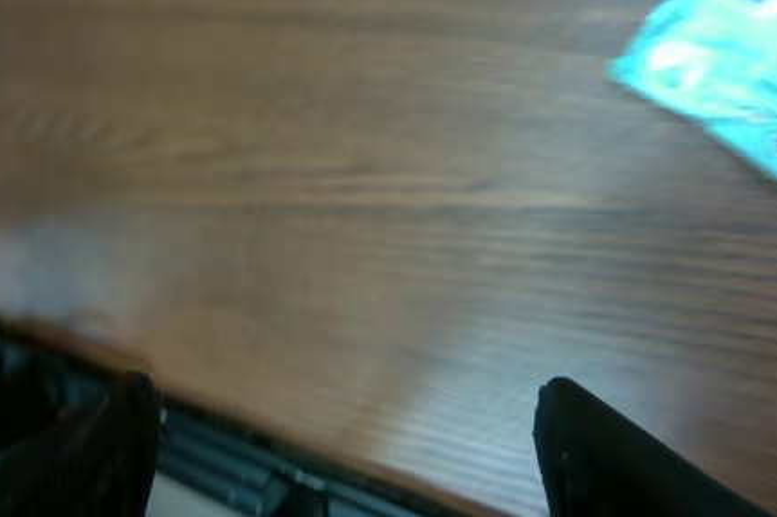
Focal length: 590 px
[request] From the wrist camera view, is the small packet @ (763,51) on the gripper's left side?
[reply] no
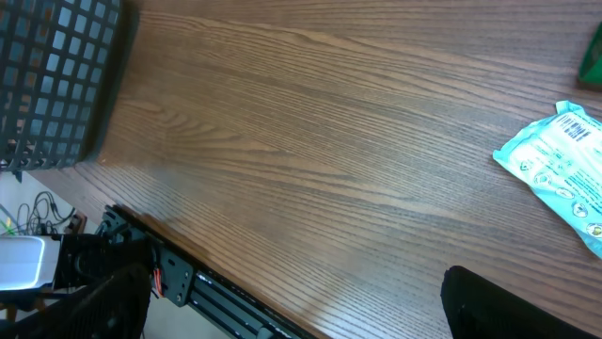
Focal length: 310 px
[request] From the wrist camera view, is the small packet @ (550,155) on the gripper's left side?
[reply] no
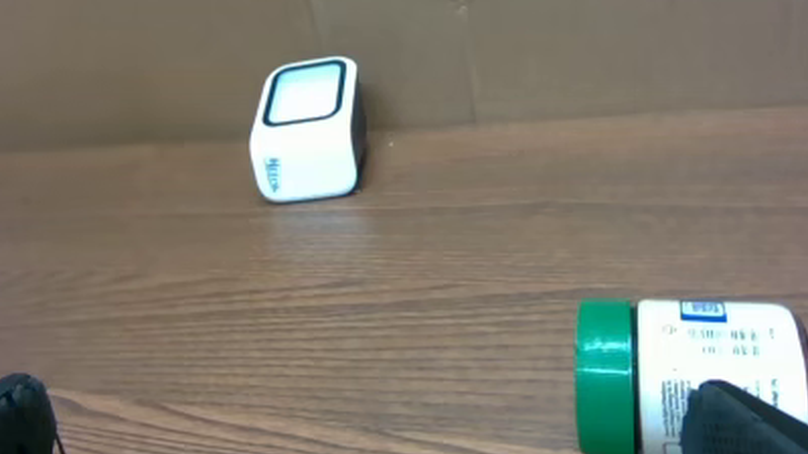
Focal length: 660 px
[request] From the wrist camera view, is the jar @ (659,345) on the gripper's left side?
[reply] no
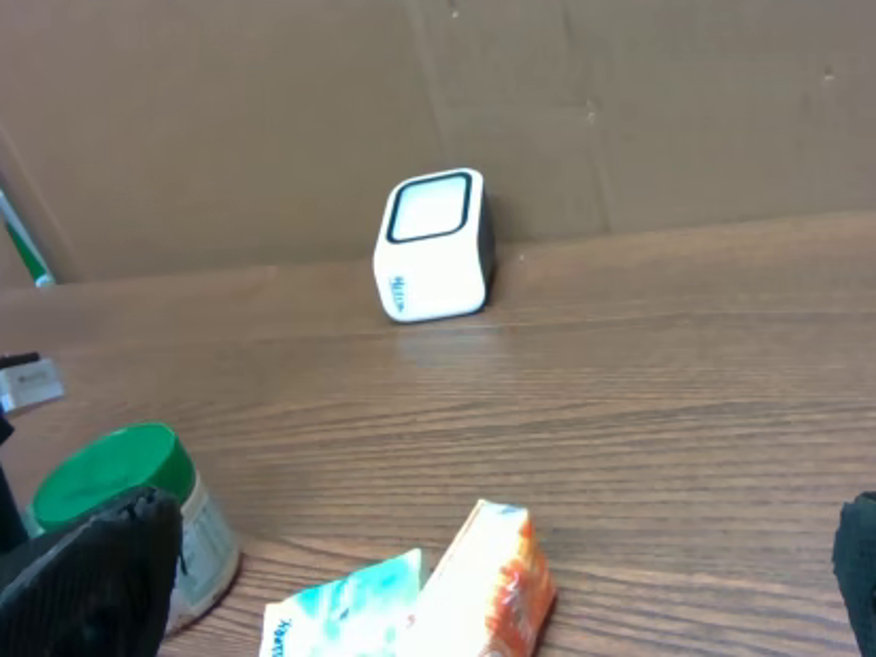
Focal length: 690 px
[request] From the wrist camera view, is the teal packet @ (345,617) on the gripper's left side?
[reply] yes
